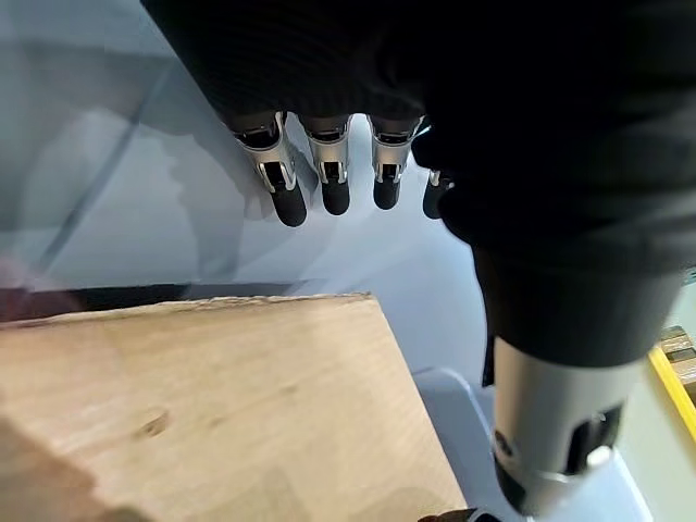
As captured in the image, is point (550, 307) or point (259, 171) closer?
point (550, 307)

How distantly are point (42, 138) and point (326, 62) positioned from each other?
98mm

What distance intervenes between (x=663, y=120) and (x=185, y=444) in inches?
5.74

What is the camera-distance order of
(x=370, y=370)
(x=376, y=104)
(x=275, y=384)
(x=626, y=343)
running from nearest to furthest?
(x=626, y=343) < (x=376, y=104) < (x=275, y=384) < (x=370, y=370)

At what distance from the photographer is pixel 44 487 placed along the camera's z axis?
0.09 metres

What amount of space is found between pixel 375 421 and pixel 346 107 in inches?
6.93

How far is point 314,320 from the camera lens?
20.3cm

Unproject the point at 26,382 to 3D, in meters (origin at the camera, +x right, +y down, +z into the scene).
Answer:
(-0.092, 0.029, 0.095)

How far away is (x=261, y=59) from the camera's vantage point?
66mm

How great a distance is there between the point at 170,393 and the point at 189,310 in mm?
34

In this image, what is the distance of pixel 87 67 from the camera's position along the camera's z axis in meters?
0.09

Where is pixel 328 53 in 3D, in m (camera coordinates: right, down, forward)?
(-0.005, -0.041, 0.062)

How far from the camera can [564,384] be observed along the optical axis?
60 mm

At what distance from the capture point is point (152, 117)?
0.373 feet

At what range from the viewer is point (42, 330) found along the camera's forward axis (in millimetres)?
103

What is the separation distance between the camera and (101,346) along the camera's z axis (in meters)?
0.11

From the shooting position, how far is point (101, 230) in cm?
13.9

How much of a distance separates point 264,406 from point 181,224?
9.1 cm

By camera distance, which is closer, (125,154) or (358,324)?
(125,154)

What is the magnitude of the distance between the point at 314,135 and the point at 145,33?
0.06 m

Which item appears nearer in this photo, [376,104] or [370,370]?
[376,104]

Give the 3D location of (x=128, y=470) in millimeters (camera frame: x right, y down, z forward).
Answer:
(-69, 58, 104)

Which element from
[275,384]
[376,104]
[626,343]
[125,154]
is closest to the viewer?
[626,343]
